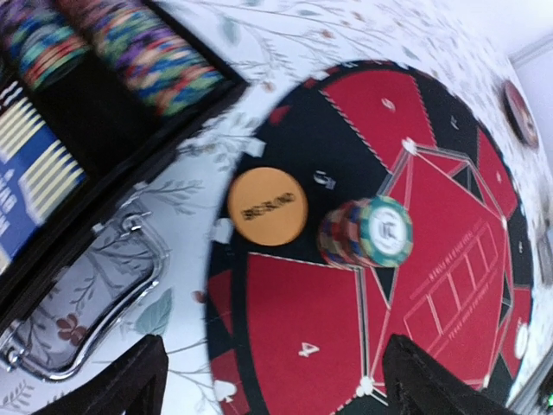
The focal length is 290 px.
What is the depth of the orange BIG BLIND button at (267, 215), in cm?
18.1
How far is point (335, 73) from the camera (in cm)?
23.4
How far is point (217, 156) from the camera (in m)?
0.179
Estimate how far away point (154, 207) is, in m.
0.157
